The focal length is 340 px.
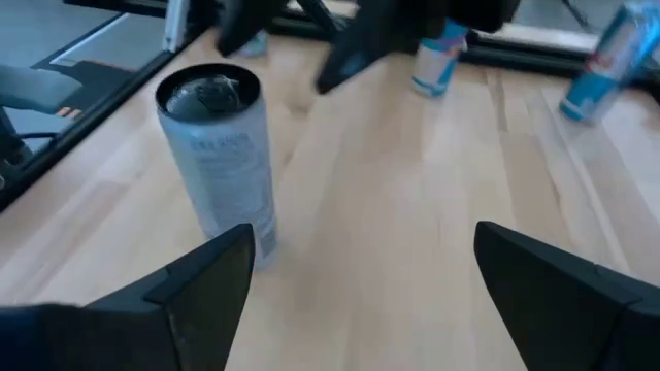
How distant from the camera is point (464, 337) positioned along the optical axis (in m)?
0.245

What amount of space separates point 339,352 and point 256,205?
11.8 cm

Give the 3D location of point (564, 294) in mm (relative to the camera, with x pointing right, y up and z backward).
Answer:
(50, -23, -70)

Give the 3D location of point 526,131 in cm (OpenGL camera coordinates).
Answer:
(24.8, 6.7, -41.9)

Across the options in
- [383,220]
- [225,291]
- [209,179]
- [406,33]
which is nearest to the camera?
[225,291]

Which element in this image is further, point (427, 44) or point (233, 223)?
point (427, 44)

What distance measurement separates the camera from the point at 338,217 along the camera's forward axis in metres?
0.314

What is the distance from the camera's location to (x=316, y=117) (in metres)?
0.417

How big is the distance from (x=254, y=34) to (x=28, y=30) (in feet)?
9.865

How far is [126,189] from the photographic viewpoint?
32.5cm

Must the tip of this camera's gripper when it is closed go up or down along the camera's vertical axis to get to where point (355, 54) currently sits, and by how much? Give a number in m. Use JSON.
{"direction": "up", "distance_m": 0.078}

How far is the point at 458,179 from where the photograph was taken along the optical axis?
0.356 metres

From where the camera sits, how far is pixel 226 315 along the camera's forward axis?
87mm

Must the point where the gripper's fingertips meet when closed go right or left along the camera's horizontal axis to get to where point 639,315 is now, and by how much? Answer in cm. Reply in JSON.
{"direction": "right", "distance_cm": 4.2}

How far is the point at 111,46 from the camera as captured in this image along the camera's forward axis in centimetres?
215.2

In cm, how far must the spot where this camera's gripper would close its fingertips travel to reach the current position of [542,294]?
5.1

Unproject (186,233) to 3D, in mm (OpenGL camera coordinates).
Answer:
(-125, -43, -294)

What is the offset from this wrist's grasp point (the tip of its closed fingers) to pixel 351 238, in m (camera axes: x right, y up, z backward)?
(0.009, -0.029, -0.190)

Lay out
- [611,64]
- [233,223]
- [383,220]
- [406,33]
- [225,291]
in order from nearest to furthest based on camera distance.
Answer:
[225,291]
[406,33]
[233,223]
[383,220]
[611,64]

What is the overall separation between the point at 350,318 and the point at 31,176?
336mm

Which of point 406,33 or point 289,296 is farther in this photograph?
point 289,296

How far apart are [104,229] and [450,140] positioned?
0.369 metres

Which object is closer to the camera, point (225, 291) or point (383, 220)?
point (225, 291)

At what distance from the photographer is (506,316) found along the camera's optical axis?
0.296ft

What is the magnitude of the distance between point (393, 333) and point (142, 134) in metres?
0.337

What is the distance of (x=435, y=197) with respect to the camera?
0.337 m

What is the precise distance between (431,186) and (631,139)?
0.290m
